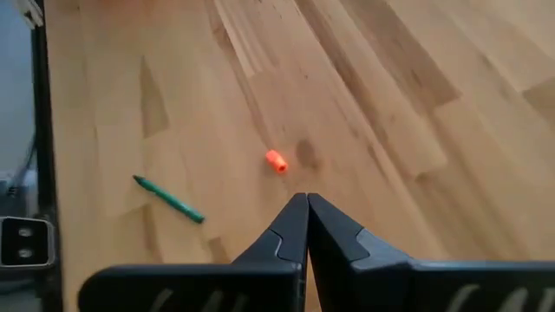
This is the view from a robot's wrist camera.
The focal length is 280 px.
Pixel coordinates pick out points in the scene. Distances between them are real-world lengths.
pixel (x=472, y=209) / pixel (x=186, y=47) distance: 32.9 cm
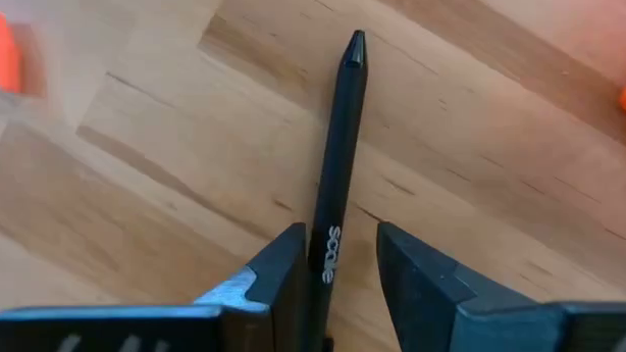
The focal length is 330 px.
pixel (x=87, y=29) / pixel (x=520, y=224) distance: 16.2 cm
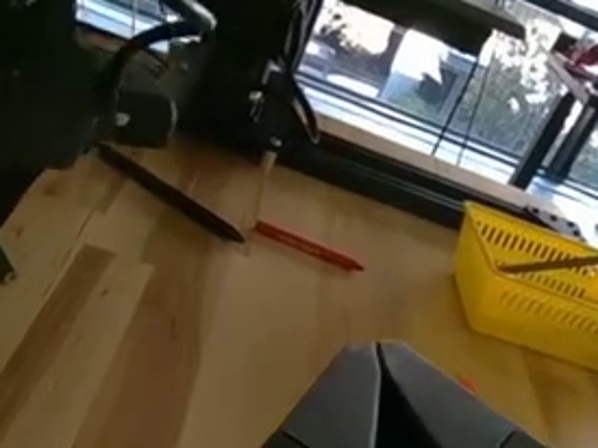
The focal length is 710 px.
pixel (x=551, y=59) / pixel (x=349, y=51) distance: 121.5 cm
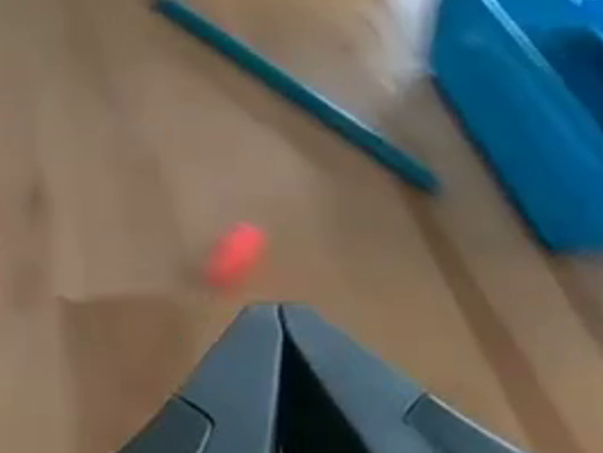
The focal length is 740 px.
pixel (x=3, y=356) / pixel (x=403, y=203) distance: 15.8 cm
